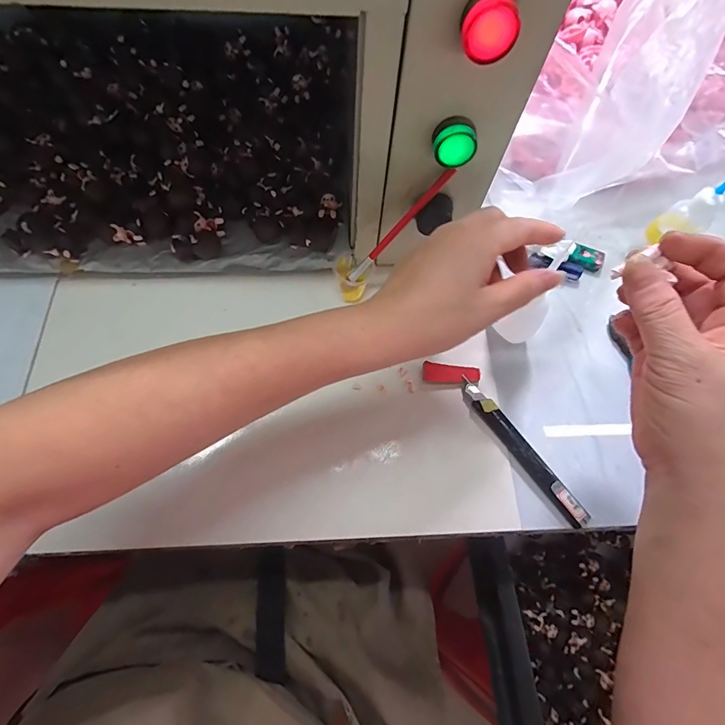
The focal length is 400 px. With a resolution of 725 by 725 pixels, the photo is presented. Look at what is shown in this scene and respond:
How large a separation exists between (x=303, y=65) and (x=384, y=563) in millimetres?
549

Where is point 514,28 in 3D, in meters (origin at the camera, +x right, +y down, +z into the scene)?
(0.076, -0.167, 0.202)

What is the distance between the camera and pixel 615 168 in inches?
14.45

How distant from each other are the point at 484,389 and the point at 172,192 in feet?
1.078

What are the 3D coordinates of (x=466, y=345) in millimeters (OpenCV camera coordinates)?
(94, -15, 364)

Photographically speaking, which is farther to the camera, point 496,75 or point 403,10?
point 496,75

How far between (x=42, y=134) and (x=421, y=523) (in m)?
0.510

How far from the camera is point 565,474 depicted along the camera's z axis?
0.326 m

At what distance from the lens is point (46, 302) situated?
1.203 feet

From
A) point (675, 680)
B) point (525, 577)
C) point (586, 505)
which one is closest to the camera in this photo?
point (675, 680)

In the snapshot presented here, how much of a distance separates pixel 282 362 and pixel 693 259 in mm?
234

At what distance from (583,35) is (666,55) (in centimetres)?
14.2

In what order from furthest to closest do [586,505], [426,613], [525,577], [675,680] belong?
[525,577] → [426,613] → [586,505] → [675,680]

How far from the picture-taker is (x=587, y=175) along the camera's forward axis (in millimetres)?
368

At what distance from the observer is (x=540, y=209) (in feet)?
1.247

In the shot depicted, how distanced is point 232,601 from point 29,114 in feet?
1.646

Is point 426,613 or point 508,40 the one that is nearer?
point 508,40

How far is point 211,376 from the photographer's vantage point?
0.648ft

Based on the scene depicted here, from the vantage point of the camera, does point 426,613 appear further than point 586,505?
Yes

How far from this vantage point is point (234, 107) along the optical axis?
429 millimetres

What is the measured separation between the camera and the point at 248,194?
382 mm

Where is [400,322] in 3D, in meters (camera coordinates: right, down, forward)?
(0.022, -0.023, 0.226)

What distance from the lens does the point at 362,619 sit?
0.394m
